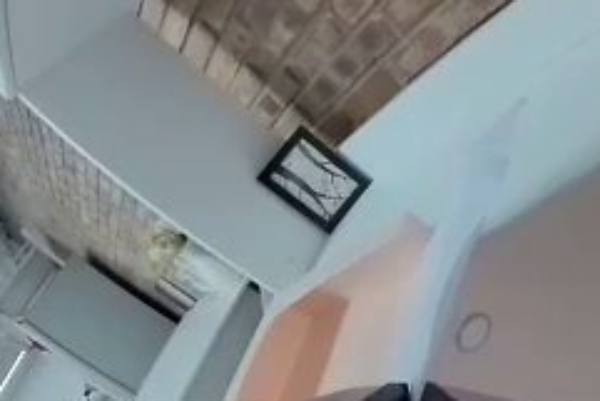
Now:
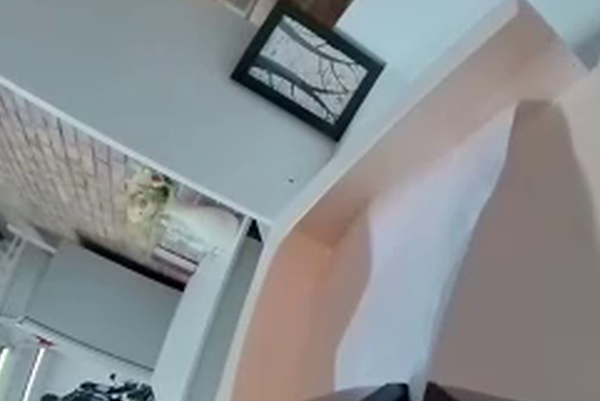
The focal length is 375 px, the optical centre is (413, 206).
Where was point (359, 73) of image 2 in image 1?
[351, 185]
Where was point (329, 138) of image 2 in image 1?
[323, 231]
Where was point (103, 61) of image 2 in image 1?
[166, 156]
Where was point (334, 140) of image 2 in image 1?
[327, 233]
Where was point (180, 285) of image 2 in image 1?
[176, 317]
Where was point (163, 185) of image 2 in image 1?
[183, 236]
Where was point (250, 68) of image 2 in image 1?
[272, 173]
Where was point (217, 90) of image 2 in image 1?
[245, 186]
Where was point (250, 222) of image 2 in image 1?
[251, 282]
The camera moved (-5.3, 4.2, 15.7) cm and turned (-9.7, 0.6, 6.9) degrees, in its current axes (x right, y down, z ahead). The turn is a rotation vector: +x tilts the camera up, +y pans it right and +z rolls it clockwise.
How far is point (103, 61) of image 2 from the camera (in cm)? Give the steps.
Same point in image 1: (166, 156)
Lens distortion: too large to triangulate
Estimated depth ≈ 31.5 cm
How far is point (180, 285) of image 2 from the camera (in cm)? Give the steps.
Same point in image 1: (176, 317)
Lens distortion: too large to triangulate
Estimated depth ≈ 204.6 cm
